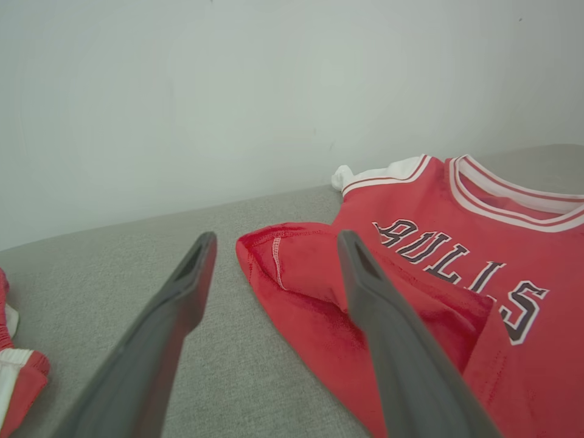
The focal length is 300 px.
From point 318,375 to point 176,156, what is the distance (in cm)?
43.0

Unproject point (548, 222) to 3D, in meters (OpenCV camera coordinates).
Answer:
(0.261, 0.004, 0.304)

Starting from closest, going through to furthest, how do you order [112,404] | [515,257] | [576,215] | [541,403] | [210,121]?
[112,404]
[541,403]
[515,257]
[576,215]
[210,121]

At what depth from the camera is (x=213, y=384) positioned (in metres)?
0.189

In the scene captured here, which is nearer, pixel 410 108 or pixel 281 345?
pixel 281 345

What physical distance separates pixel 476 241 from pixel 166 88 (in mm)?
461

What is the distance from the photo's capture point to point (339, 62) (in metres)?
0.510

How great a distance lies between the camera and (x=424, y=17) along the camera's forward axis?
518mm

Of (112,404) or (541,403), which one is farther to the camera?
(541,403)

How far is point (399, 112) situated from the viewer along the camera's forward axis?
58.7 cm

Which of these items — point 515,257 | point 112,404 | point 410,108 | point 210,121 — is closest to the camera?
point 112,404

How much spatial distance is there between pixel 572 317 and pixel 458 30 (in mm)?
542

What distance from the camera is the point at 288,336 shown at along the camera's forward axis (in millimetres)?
211

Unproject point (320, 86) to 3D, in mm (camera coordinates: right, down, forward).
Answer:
(50, -229, 517)

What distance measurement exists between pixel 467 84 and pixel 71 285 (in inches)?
29.01

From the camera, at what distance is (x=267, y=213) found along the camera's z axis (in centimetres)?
37.1

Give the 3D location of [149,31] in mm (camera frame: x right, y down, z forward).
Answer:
(-201, -265, 408)

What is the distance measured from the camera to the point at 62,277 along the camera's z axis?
0.285 meters

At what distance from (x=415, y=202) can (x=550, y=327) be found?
0.592 ft

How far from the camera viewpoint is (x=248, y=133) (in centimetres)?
51.7

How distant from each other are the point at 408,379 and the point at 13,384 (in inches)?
8.77

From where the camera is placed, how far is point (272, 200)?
40.7cm

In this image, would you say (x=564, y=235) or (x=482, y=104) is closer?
(x=564, y=235)
